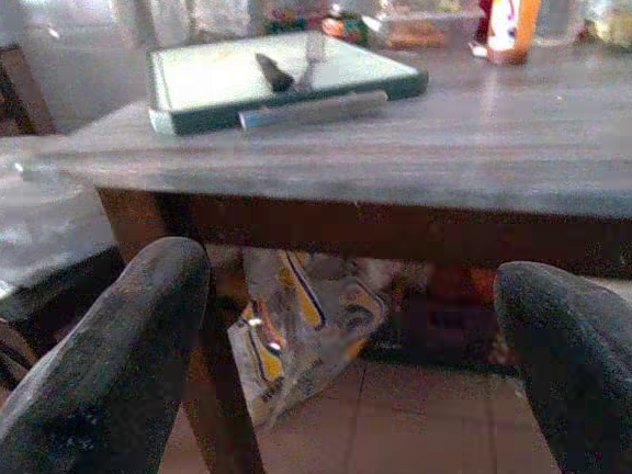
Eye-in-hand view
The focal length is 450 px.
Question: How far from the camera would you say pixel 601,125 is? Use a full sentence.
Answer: The depth of pixel 601,125 is 360 mm.

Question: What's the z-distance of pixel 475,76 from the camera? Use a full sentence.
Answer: Pixel 475,76 is at a depth of 517 mm.

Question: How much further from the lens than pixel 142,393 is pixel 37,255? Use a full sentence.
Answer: Behind pixel 142,393, at a greater camera distance, sits pixel 37,255, by 623 mm.

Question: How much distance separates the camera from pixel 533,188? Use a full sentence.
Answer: The distance between the lens and pixel 533,188 is 282 mm.

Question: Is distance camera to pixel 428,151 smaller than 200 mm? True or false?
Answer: False

